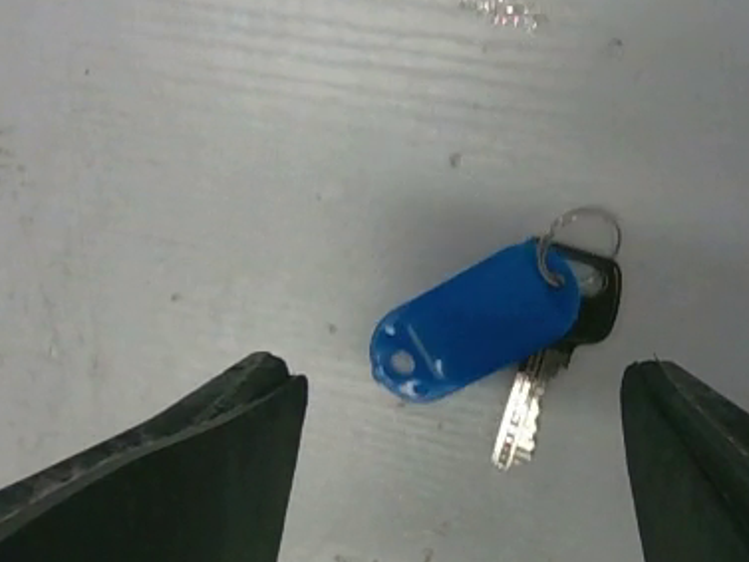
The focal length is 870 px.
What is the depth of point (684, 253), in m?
0.177
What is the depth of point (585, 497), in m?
0.191
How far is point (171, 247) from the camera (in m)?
0.191
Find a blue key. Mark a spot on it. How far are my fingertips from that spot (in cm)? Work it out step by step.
Where the fingertips would meet: at (457, 364), depth: about 14.9 cm
Blue key: at (495, 314), depth: about 17.9 cm
Ahead = object depth - fingertip depth = 17.9 - 14.9 = 3.0 cm
Right of the fingertips: about 0.7 cm
Down from the fingertips: about -0.7 cm
Distance = sqrt(ahead^2 + right^2 + down^2) = sqrt(3.0^2 + 0.7^2 + (-0.7)^2) = 3.2 cm
